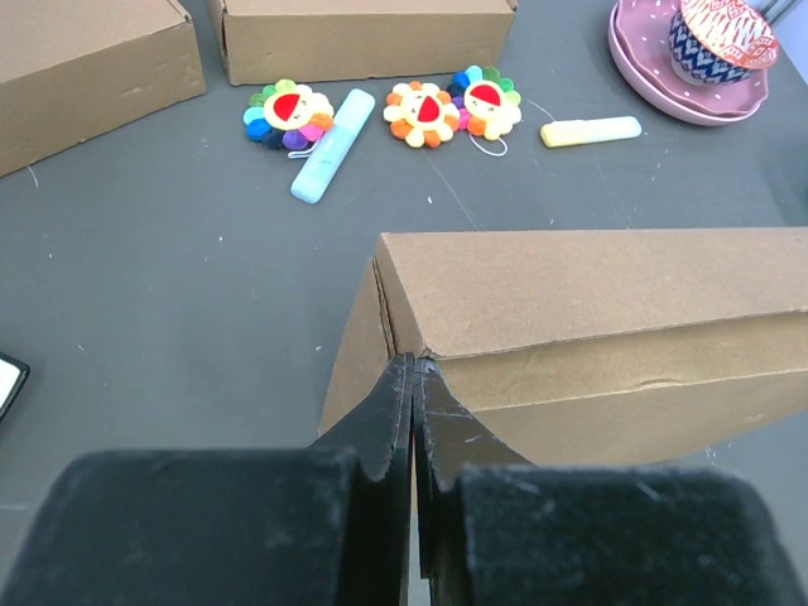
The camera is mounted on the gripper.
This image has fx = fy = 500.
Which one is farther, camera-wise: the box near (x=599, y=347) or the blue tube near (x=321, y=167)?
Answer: blue tube
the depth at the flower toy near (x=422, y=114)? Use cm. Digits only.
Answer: 42
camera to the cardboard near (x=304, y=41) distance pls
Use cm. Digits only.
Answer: 39
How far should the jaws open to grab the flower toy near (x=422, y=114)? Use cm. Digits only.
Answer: 7
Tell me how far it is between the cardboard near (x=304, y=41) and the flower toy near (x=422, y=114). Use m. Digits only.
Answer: 0.11
